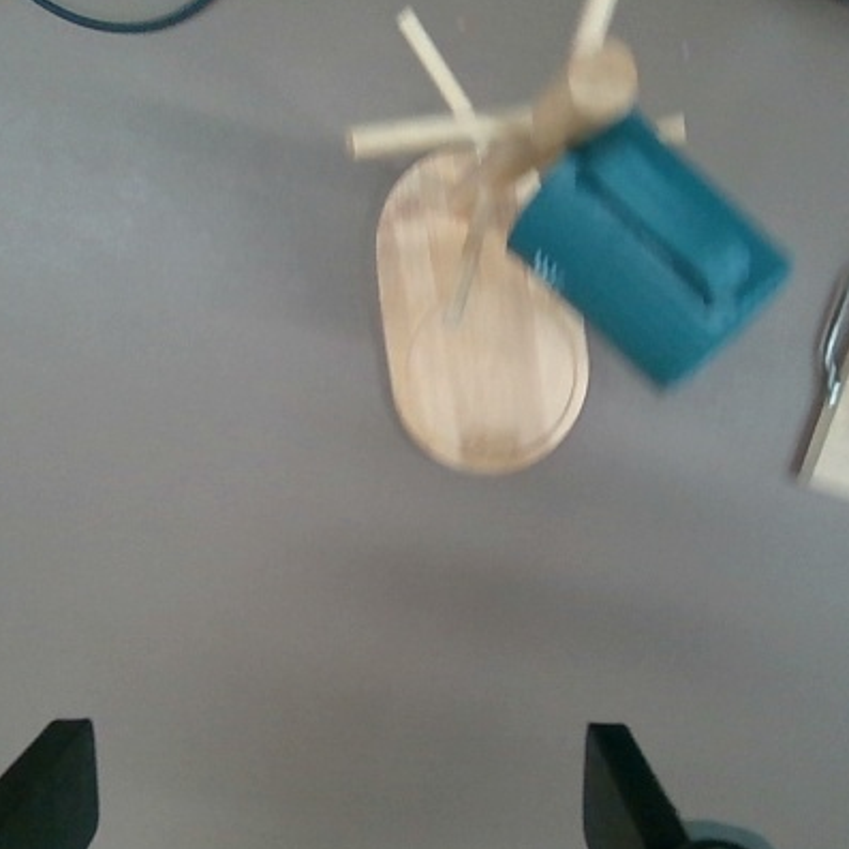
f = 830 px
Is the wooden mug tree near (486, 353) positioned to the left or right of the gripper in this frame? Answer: Right.
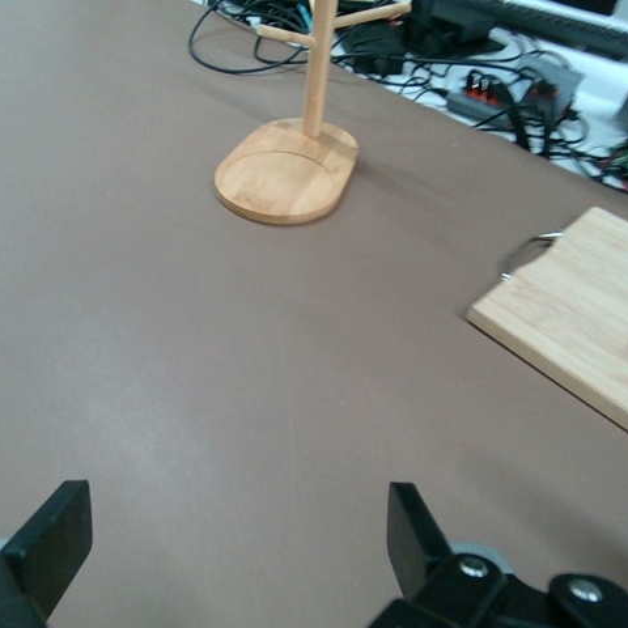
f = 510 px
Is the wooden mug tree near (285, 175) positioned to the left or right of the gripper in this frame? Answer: Right.
